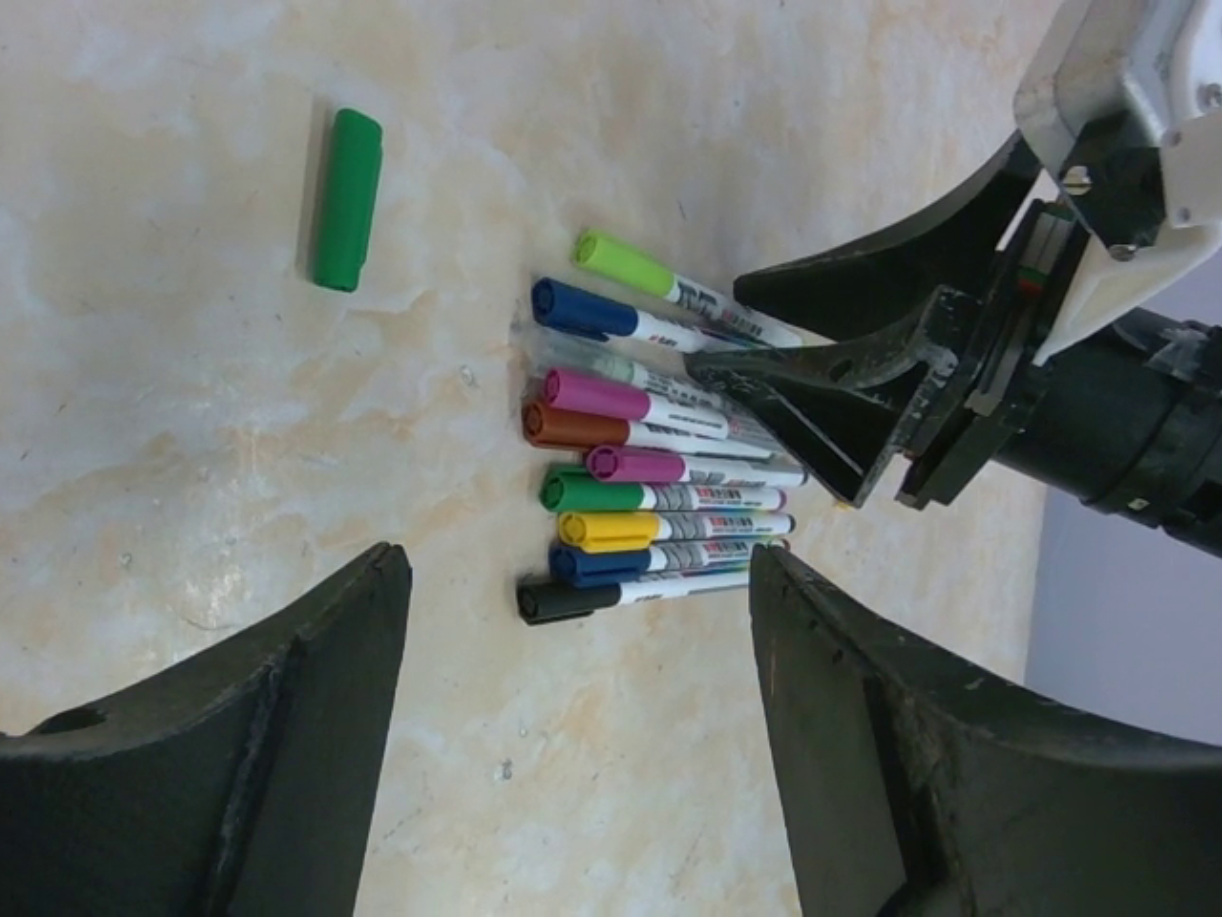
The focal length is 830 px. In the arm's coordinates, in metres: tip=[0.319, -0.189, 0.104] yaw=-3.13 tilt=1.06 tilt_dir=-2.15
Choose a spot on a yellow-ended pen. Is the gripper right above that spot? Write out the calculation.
Yellow-ended pen: at (606, 533)
Spot straight below the gripper: (330, 519)
Error right in the image ≈ 0.094 m
Error up in the image ≈ -0.012 m
Image right, in the arm's axes = (cos(yaw), sin(yaw)) = (cos(-3.13), sin(-3.13)) = (-1.000, -0.012)
Image up, in the arm's axes = (-sin(yaw), cos(yaw)) = (0.012, -1.000)
Move = error right * image right + error up * image up = 0.094 * (-1.000, -0.012) + (-0.012) * (0.012, -1.000) = (-0.094, 0.011) m
New position = tip + move = (0.319, -0.189) + (-0.094, 0.011) = (0.225, -0.178) m
Distance to move = sqrt((-0.094)^2 + 0.011^2) = 0.095 m
Lined up (within 0.02 m)? 0.095 >= 0.02, so no
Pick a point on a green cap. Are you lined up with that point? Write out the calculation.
Green cap: at (571, 491)
Spot straight below the gripper: (330, 519)
Error right in the image ≈ 0.078 m
Error up in the image ≈ 0.003 m
Image right, in the arm's axes = (cos(yaw), sin(yaw)) = (cos(-3.13), sin(-3.13)) = (-1.000, -0.012)
Image up, in the arm's axes = (-sin(yaw), cos(yaw)) = (0.012, -1.000)
Move = error right * image right + error up * image up = 0.078 * (-1.000, -0.012) + 0.003 * (0.012, -1.000) = (-0.078, -0.004) m
New position = tip + move = (0.319, -0.189) + (-0.078, -0.004) = (0.241, -0.193) m
Distance to move = sqrt((-0.078)^2 + (-0.004)^2) = 0.078 m
Lined up (within 0.02 m)? 0.078 >= 0.02, so no
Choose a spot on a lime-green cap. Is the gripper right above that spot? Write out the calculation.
Lime-green cap: at (606, 256)
Spot straight below the gripper: (330, 519)
Error right in the image ≈ 0.091 m
Error up in the image ≈ 0.078 m
Image right, in the arm's axes = (cos(yaw), sin(yaw)) = (cos(-3.13), sin(-3.13)) = (-1.000, -0.012)
Image up, in the arm's axes = (-sin(yaw), cos(yaw)) = (0.012, -1.000)
Move = error right * image right + error up * image up = 0.091 * (-1.000, -0.012) + 0.078 * (0.012, -1.000) = (-0.090, -0.079) m
New position = tip + move = (0.319, -0.189) + (-0.090, -0.079) = (0.229, -0.268) m
Distance to move = sqrt((-0.090)^2 + (-0.079)^2) = 0.120 m
Lined up (within 0.02 m)? 0.120 >= 0.02, so no
